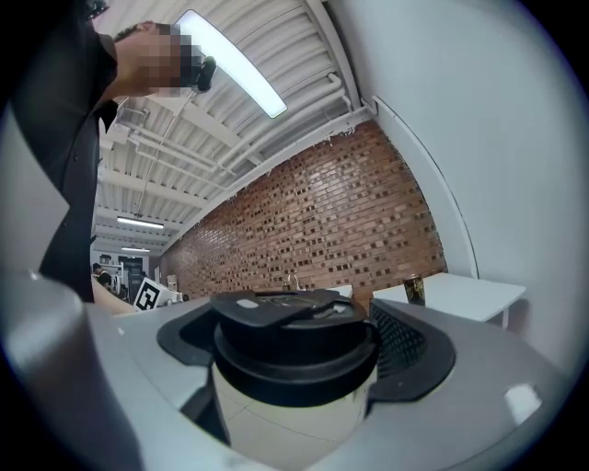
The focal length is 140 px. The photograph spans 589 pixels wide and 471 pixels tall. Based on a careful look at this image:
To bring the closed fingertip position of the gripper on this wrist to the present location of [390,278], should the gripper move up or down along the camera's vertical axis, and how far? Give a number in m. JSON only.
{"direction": "down", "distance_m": 0.339}

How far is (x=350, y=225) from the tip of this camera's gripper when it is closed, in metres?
1.23

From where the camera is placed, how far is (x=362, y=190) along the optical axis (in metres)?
1.22

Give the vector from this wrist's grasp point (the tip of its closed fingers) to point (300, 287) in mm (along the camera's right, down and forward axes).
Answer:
(24, 529, 1267)

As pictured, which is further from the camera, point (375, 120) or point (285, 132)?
point (285, 132)

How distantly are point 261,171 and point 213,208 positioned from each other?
136.9 centimetres

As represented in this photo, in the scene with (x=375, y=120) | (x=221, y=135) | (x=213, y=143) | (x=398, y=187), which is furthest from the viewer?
(x=213, y=143)

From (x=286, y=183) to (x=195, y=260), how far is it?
8.569ft

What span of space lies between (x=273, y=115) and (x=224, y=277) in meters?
2.28

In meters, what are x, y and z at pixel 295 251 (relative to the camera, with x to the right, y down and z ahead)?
(-0.031, 0.218, 1.461)

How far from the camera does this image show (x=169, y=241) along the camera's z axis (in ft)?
12.55

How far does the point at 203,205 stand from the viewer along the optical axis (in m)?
2.80

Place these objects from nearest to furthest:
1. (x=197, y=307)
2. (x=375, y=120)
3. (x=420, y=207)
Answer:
1. (x=197, y=307)
2. (x=420, y=207)
3. (x=375, y=120)

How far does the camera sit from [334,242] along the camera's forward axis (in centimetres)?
128.2

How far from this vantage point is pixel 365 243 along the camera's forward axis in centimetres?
114.6

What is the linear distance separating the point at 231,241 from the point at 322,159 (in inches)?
67.84

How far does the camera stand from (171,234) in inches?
145.37

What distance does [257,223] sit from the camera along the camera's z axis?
5.913 ft

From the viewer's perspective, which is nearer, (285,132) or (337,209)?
(337,209)

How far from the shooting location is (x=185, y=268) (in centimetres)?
287.3

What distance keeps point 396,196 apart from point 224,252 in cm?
239.6

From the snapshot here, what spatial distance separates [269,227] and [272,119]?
4.137 ft

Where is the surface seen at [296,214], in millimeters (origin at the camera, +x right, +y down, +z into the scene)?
(-22, -179, 1528)

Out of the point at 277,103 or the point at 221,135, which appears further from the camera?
the point at 221,135

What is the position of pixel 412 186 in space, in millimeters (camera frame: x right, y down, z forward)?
(1009, -397, 1002)

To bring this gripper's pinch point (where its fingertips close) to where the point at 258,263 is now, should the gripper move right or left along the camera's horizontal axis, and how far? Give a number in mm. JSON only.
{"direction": "left", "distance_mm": 505}

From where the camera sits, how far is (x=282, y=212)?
162.4 centimetres
